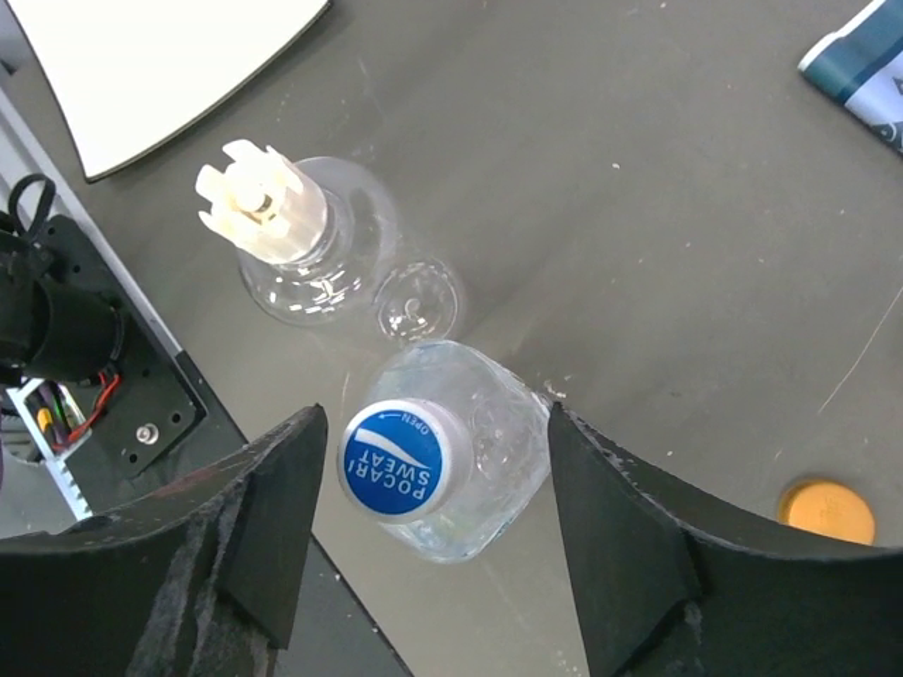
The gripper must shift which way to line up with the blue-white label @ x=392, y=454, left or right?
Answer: left
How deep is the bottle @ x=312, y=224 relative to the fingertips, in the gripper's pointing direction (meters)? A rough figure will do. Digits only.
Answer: 0.06
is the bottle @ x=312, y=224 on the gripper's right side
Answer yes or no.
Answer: No
